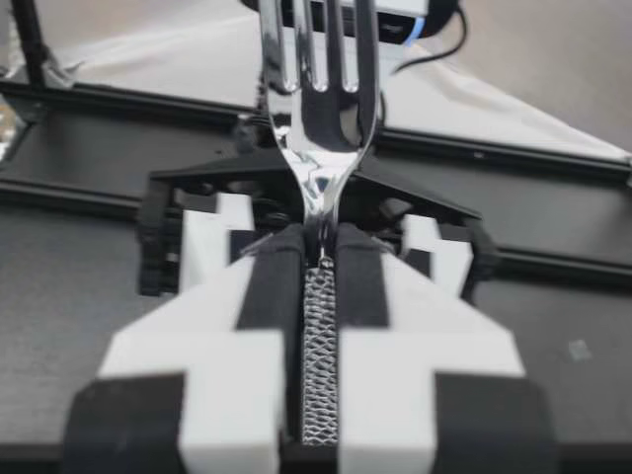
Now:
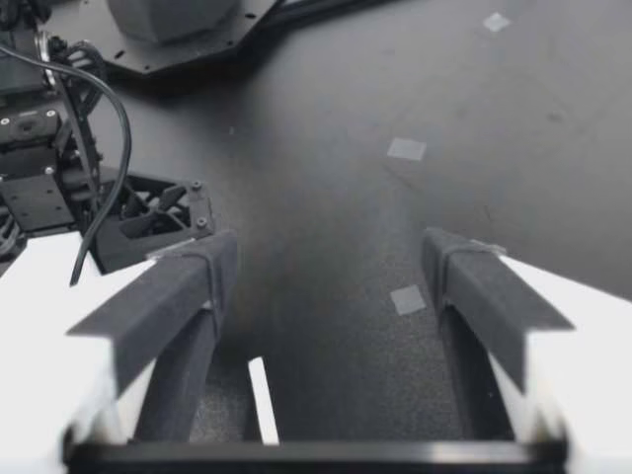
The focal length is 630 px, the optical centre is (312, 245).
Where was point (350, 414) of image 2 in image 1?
out of view
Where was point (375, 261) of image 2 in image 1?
out of view
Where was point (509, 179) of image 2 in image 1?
out of view
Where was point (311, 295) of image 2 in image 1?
out of view
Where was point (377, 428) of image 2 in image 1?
out of view
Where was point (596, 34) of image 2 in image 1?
out of view
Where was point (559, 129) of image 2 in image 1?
out of view
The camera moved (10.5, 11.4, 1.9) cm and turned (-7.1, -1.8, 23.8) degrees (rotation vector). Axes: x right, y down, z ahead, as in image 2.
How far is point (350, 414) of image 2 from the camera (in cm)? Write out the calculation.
Same point in image 1: out of view, so can't triangulate
Depth ~ 37.7 cm
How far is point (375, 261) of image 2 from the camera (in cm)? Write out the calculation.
Same point in image 1: out of view, so can't triangulate
Depth ~ 43.5 cm
